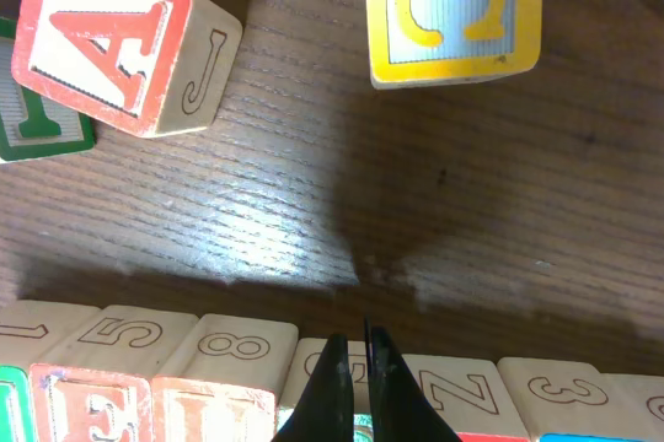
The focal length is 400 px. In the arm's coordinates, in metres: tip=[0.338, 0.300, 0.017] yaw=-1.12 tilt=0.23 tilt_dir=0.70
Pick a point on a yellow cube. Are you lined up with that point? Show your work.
Yellow cube: at (444, 42)
Where the gripper would land: (353, 318)
Offset right in the picture: about 0.018 m
Offset up in the picture: about 0.070 m
Picture right, in the arm's axes = (cos(yaw), sin(yaw)) = (cos(-1.12), sin(-1.12)) = (0.436, -0.900)
Picture up, in the arm's axes = (-sin(yaw), cos(yaw)) = (0.900, 0.436)
Move = offset right * picture right + offset up * picture up = 0.018 * (0.436, -0.900) + 0.070 * (0.900, 0.436) = (0.071, 0.014) m
Goal = tip + move = (0.338, 0.300) + (0.071, 0.014) = (0.409, 0.314) m
Distance to move = sqrt(0.071^2 + 0.014^2) = 0.072 m
Lined up (within 0.02 m)? 0.072 >= 0.02, so no
